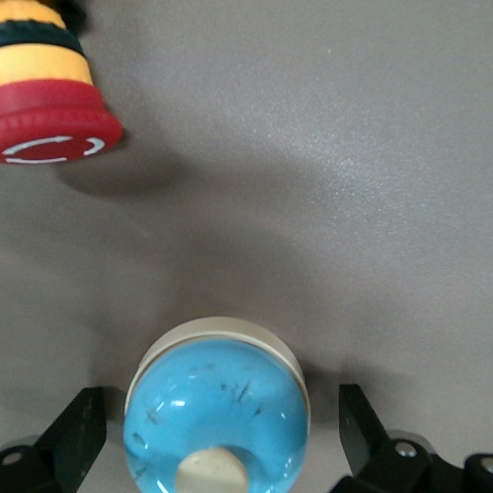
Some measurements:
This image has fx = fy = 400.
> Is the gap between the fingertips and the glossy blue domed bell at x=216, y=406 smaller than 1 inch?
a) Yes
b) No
b)
